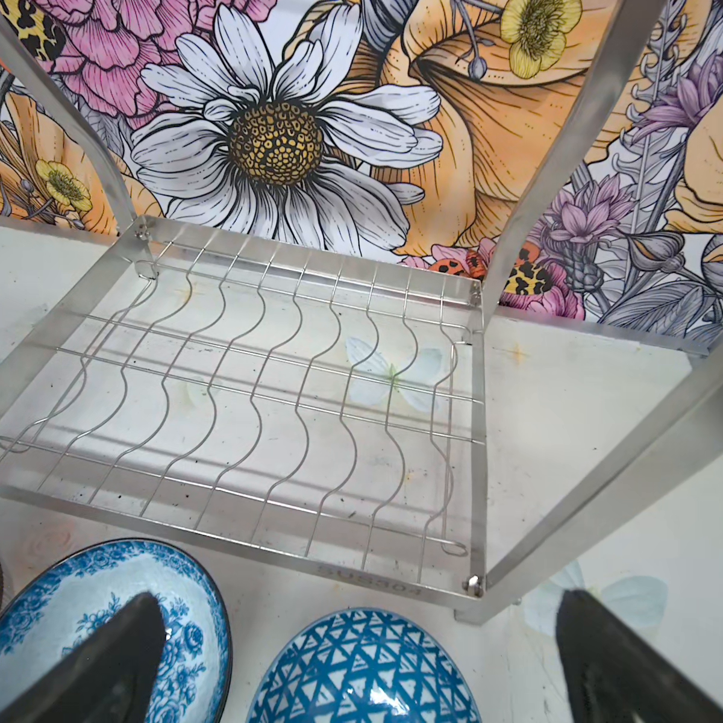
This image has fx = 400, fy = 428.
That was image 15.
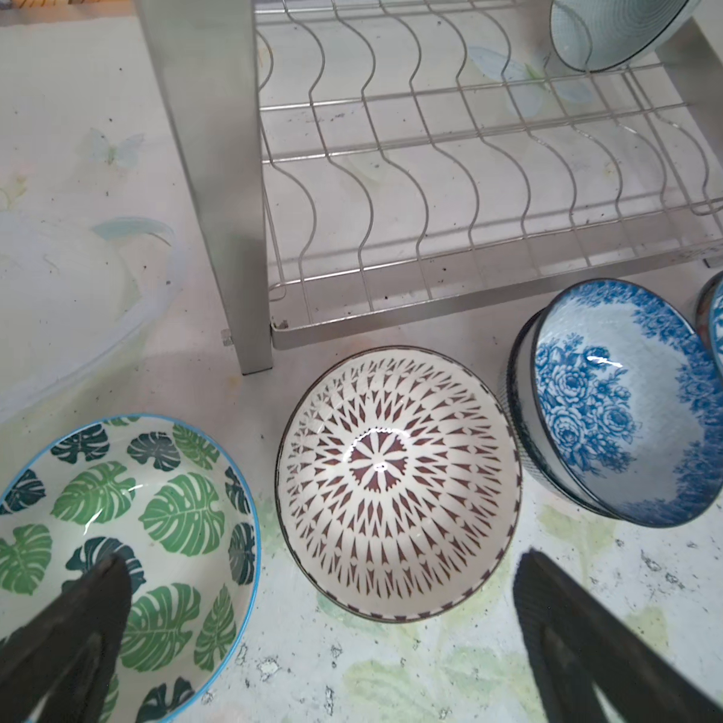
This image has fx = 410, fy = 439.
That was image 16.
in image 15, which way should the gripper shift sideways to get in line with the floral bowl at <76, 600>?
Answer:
Left.
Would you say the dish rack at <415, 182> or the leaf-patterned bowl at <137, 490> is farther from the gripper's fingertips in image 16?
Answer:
The dish rack.
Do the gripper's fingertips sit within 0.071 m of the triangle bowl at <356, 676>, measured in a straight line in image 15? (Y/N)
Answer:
N.
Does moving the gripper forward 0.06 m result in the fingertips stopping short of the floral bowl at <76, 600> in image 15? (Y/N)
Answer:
Y.
